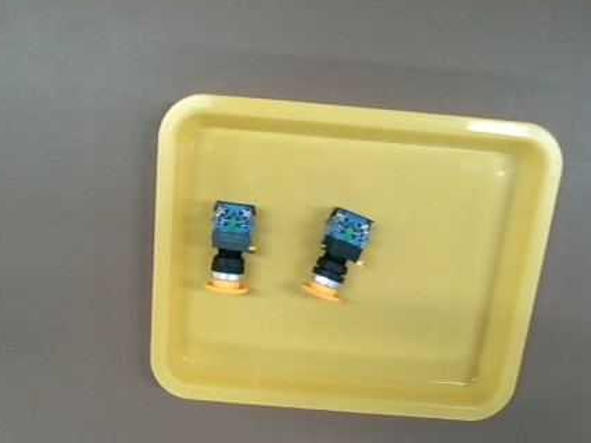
> i need the depth for the yellow tray at pixel <423, 336>
(Unit: centimetres) A rough figure will do.
51
> Width of the yellow tray at pixel <423, 336> greater than 50 centimetres?
no
